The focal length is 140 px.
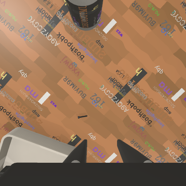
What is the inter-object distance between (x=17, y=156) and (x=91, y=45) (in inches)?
10.60

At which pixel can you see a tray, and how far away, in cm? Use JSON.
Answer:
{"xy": [27, 151], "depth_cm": 28.3}

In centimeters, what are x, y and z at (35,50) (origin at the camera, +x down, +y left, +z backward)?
(-8.0, 10.9, -26.0)

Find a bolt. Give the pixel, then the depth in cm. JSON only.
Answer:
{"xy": [81, 116], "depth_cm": 27.4}

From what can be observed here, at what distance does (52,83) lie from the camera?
26.9 centimetres

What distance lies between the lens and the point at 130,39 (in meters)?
0.259

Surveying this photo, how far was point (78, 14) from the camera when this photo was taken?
190 mm

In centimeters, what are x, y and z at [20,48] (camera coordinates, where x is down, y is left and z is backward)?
(-8.3, 13.7, -26.0)

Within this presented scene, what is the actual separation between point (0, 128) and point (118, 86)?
252 mm

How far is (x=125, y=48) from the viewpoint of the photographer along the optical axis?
261 mm

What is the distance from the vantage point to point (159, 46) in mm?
261

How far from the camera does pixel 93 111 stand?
27.6cm

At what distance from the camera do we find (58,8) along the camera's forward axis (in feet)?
0.824

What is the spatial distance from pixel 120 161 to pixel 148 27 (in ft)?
0.878

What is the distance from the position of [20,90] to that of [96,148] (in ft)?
0.633

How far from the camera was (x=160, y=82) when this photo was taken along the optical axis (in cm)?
27.0
